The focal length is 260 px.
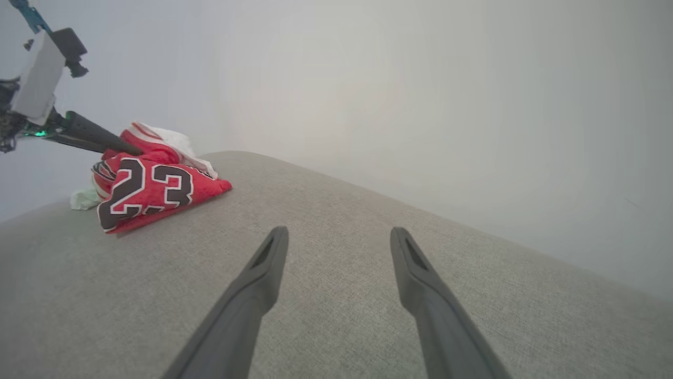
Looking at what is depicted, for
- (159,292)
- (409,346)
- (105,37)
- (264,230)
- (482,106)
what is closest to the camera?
(409,346)

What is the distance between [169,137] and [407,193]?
430 mm

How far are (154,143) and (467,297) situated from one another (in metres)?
0.398

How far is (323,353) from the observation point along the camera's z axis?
0.169 meters

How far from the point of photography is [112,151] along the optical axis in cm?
31.3

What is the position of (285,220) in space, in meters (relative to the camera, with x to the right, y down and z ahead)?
(-0.058, 0.037, 0.305)

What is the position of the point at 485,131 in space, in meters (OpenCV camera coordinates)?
(0.240, -0.092, 0.415)

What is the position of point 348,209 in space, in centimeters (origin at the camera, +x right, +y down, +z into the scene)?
(1.6, 2.7, 33.3)

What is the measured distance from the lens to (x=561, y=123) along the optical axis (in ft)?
1.154

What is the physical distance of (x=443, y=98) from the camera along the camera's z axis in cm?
43.4

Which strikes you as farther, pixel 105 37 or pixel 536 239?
pixel 105 37

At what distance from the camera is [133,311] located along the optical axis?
0.200 m

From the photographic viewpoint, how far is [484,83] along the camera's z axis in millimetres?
390

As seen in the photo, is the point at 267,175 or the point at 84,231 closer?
the point at 84,231

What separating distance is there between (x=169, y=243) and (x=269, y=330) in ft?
0.519

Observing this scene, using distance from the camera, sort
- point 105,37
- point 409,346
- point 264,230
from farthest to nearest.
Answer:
1. point 105,37
2. point 264,230
3. point 409,346

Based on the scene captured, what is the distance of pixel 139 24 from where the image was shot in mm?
747

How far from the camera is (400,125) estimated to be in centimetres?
49.9

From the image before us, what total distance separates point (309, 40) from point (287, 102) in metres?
0.159

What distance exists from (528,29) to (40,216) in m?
0.696

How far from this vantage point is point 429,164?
0.492 m

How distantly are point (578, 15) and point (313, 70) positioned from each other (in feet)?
1.433

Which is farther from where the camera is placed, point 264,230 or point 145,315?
point 264,230
